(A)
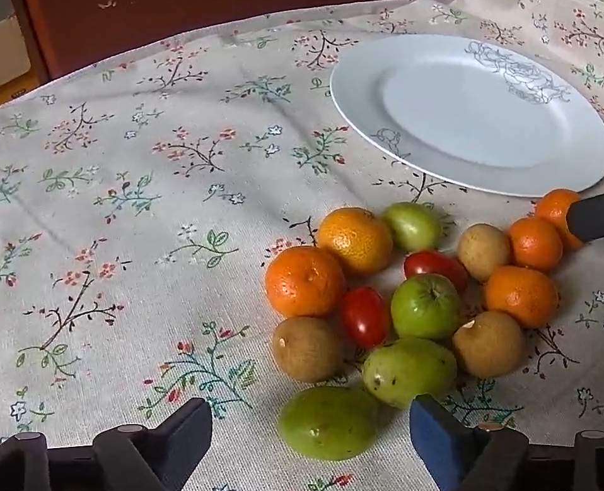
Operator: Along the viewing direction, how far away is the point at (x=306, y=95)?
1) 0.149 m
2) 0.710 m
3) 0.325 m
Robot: 3
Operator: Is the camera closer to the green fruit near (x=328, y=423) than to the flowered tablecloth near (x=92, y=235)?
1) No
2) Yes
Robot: 2
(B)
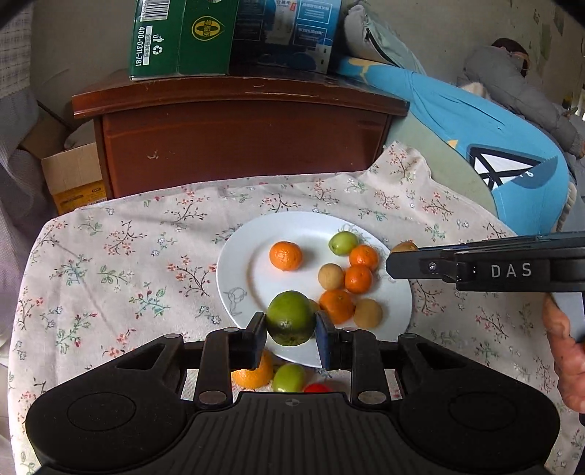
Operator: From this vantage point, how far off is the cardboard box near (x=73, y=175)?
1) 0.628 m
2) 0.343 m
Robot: 2
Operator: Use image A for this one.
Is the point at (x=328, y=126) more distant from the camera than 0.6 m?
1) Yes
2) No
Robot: 2
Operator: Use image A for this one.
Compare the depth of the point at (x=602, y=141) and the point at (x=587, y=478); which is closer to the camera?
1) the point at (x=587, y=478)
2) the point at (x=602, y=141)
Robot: 1
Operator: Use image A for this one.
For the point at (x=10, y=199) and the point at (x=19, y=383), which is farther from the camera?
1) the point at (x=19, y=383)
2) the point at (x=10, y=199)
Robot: 2
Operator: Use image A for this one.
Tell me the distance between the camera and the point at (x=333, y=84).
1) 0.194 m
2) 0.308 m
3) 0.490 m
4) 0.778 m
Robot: 2
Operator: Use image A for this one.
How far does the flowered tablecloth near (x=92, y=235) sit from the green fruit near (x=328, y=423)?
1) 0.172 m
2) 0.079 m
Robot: 1
